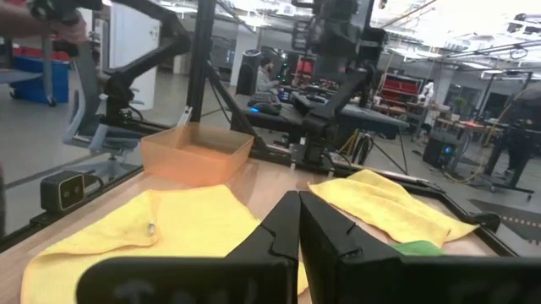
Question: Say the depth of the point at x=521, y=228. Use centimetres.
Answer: Approx. 288.5 centimetres

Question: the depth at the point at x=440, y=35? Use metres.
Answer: Approx. 4.299 metres

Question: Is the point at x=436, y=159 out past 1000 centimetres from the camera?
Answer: No

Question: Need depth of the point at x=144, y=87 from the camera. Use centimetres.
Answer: Approx. 358.0 centimetres

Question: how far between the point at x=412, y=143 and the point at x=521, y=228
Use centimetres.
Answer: Approx. 234.3 centimetres

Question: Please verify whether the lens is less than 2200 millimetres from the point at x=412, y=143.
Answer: No

